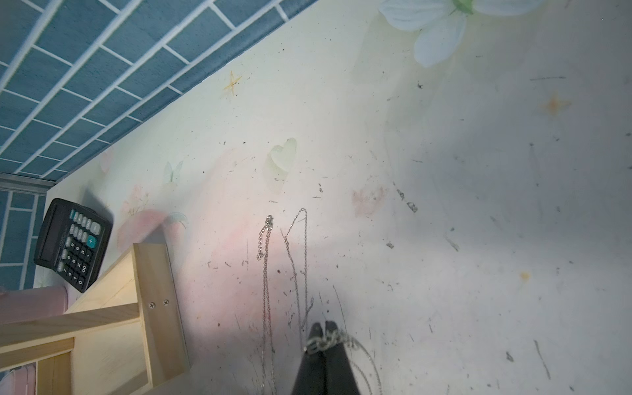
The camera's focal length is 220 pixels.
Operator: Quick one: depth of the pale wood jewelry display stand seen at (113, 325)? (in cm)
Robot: 22.7 centimetres
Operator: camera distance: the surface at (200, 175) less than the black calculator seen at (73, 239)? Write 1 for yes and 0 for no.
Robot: 1
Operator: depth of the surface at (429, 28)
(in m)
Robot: 0.186 metres
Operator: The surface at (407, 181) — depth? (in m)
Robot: 0.176 metres
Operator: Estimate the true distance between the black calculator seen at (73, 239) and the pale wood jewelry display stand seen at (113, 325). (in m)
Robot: 0.278 metres
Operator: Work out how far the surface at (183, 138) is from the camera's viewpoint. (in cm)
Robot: 32.4 centimetres
